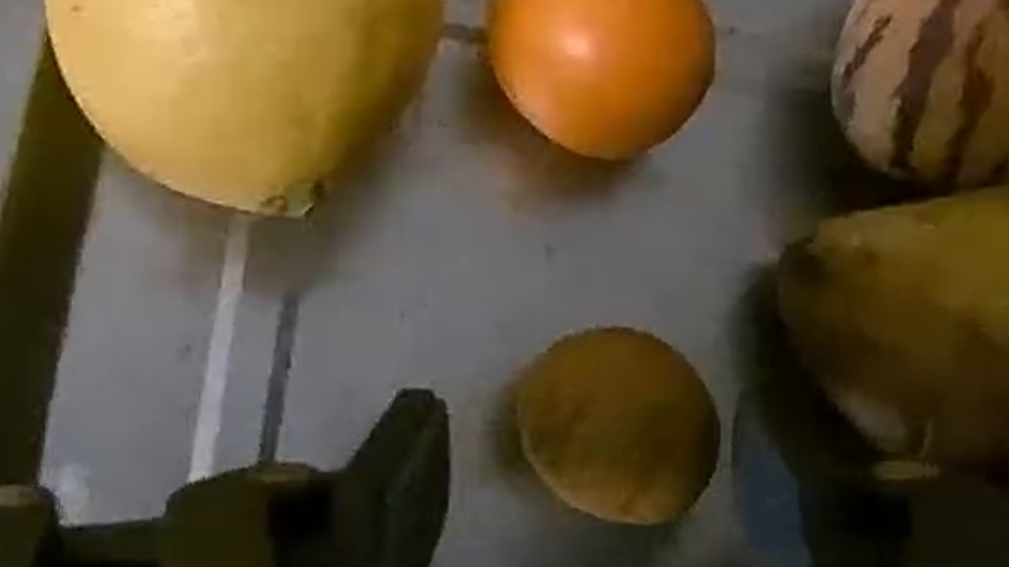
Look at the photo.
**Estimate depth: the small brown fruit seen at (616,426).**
16.5 centimetres.

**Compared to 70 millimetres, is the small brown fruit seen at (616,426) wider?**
Nope

